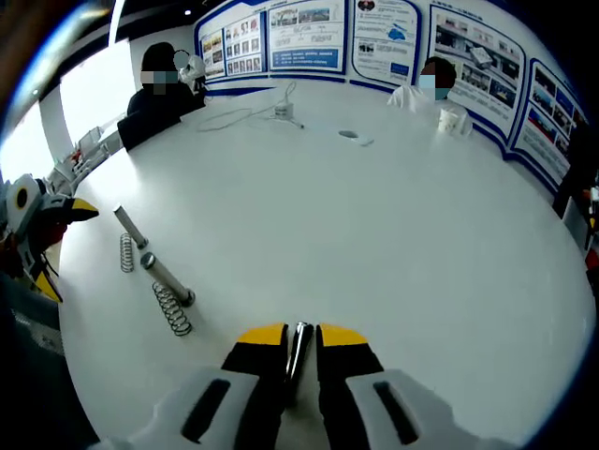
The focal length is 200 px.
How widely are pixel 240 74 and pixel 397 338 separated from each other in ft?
11.985

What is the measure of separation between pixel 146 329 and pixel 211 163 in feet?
0.830

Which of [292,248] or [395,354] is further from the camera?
[292,248]

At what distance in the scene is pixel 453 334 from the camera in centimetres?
11.0

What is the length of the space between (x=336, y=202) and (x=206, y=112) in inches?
25.48

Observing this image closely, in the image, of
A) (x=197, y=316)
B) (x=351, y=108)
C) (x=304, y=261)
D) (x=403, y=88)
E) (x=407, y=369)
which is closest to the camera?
(x=407, y=369)

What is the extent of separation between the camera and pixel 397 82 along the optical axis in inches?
52.37

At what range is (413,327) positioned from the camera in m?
0.120

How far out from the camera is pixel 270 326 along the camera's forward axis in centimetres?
10.2

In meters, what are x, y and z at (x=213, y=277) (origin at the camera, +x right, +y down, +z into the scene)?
(-0.074, 0.038, 0.149)

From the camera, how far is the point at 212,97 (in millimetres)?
3141

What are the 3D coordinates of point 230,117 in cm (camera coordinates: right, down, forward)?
(-20.3, -32.0, 46.3)

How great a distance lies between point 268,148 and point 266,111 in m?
0.282

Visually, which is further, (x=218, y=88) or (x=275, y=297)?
(x=218, y=88)

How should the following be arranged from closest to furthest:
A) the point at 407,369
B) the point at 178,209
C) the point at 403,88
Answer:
the point at 407,369 < the point at 178,209 < the point at 403,88

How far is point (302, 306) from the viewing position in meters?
0.135

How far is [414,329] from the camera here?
0.389ft

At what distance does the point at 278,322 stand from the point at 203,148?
0.344 m

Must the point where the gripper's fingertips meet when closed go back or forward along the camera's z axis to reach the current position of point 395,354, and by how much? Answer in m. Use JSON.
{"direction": "back", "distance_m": 0.018}

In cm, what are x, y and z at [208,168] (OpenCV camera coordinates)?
(-14.5, -9.6, 26.7)

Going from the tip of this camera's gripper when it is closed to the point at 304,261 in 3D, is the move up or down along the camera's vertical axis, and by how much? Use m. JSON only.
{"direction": "up", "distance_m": 0.037}

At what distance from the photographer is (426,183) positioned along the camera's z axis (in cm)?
24.8

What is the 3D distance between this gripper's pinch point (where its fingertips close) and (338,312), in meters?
0.023

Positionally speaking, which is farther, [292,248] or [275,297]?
[292,248]

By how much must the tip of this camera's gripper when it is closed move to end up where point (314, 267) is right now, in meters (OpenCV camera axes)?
(0.006, -0.033, 0.032)

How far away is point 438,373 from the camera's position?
0.298 feet

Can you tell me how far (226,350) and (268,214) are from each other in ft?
0.437
